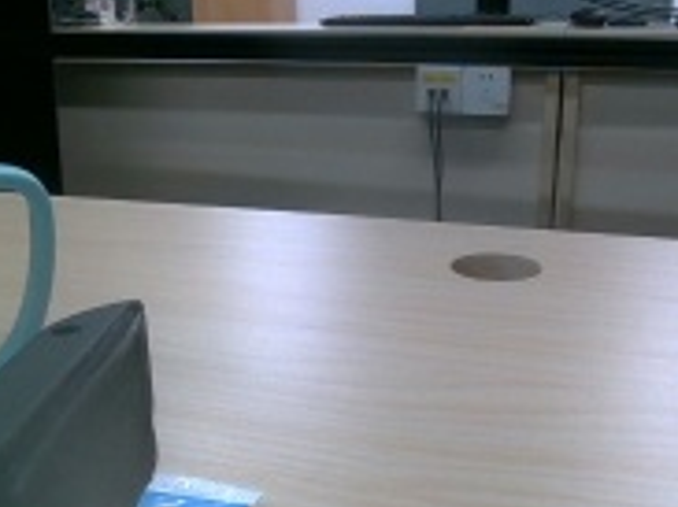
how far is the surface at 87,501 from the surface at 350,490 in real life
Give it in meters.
0.170 meters
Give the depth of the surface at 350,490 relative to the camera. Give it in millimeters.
239 millimeters
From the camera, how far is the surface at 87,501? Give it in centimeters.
7.7 centimeters
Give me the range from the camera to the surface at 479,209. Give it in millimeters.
1515 millimeters
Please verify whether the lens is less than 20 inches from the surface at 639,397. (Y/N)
Y
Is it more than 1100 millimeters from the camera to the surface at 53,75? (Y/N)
Y
